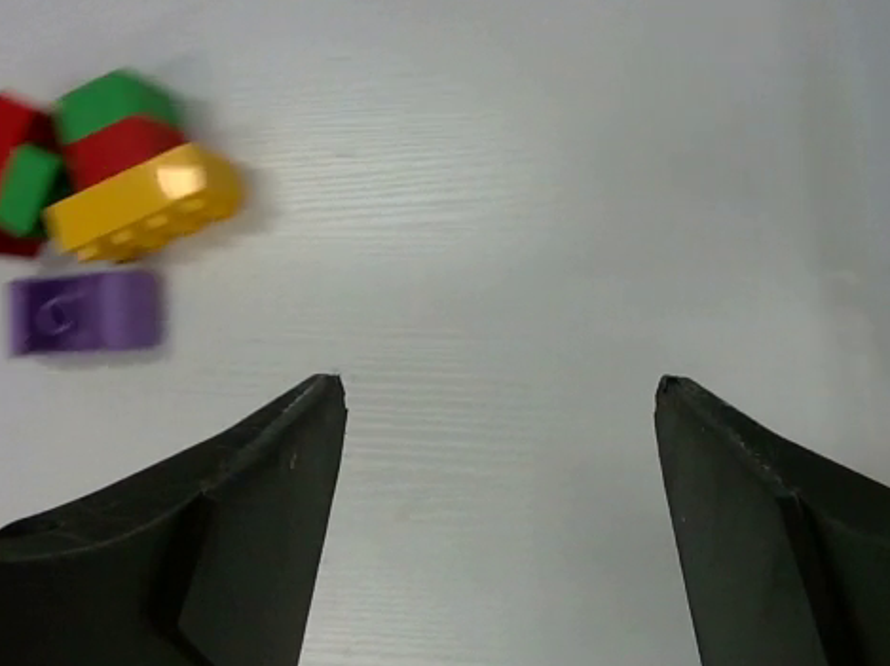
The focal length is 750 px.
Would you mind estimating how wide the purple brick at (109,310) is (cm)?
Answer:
Around 3 cm.
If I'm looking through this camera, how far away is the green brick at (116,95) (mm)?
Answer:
Around 281 mm.
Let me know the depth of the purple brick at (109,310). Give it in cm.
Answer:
Around 29 cm.
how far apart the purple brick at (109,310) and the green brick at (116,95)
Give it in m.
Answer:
Around 0.08 m.
